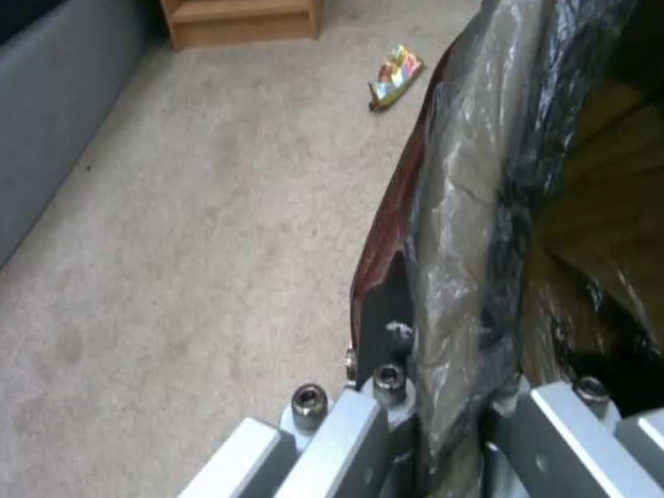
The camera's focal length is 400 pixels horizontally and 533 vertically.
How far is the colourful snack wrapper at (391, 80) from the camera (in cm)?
83.8
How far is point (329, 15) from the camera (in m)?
1.167
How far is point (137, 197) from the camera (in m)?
0.726
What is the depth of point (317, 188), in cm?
70.4
